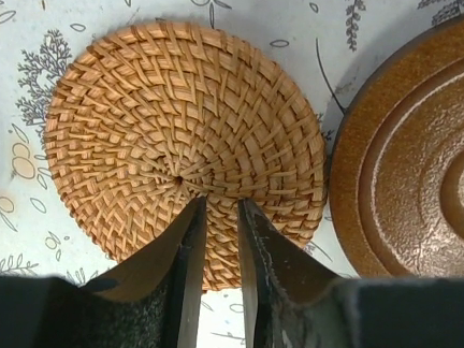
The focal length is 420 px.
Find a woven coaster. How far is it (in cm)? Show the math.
Position in the image: (185, 149)
Edges: (50, 104), (325, 201)
Size in pixels = √((325 − 50)² + (201 − 104)²) = 292 px
Real size ≈ 10.4 cm
Depth = focal length × real size ÷ size in pixels = 420 × 10.4 ÷ 292 = 15.0 cm
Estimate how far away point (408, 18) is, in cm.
12.1
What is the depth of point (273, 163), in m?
0.14
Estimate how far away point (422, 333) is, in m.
0.03
